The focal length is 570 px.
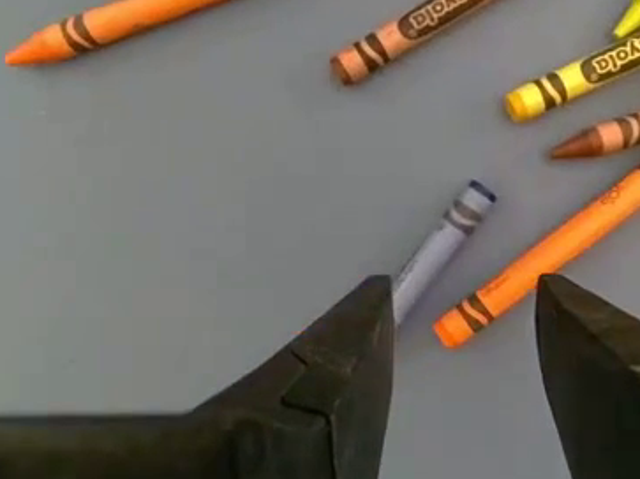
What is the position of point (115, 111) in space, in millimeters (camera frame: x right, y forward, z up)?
(-54, 162, 35)

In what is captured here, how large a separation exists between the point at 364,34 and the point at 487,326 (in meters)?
0.085

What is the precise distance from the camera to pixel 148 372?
16.5 cm

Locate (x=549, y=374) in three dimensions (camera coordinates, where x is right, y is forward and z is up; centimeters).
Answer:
(3.9, 9.5, -2.3)

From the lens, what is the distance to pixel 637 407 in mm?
64

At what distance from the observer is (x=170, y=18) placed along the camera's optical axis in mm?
155

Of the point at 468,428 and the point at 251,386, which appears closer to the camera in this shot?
the point at 251,386

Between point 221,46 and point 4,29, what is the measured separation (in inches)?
2.32

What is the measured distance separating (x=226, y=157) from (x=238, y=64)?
0.025 m

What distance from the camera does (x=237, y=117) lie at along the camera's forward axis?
6.19 inches

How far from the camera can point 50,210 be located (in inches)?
6.56

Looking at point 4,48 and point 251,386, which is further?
point 4,48

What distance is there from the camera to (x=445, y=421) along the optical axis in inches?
6.04

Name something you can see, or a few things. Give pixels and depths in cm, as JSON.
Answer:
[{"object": "grey-blue crayon", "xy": [441, 238], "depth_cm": 14.8}, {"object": "orange crayon", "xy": [573, 238], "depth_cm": 13.9}]

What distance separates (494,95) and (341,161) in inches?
1.76

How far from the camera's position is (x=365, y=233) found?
154 millimetres

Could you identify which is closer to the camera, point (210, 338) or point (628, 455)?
point (628, 455)

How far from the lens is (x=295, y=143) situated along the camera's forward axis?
0.510 feet
